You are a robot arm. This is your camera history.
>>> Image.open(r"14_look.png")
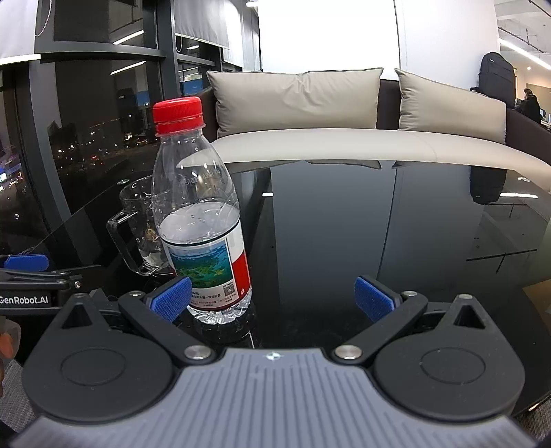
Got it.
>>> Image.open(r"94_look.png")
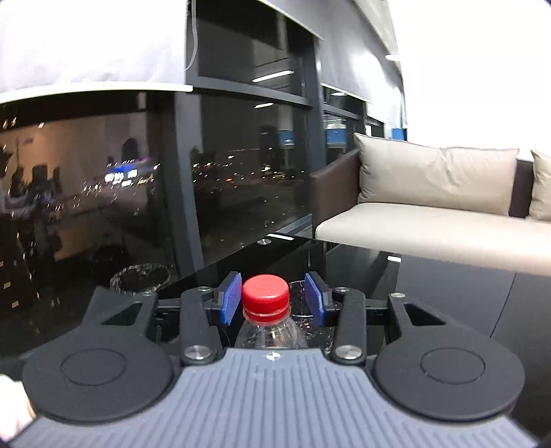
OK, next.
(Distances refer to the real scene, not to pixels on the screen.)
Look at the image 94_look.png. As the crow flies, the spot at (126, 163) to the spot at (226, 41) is 1062 millimetres.
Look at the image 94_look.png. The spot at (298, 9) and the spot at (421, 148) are 1660 millimetres apart.
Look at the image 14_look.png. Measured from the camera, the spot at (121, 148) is 1556 millimetres away.
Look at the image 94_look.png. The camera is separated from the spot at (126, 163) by 1070 millimetres.
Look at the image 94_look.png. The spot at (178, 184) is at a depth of 1185 millimetres.
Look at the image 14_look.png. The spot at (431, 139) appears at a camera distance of 1094 millimetres.
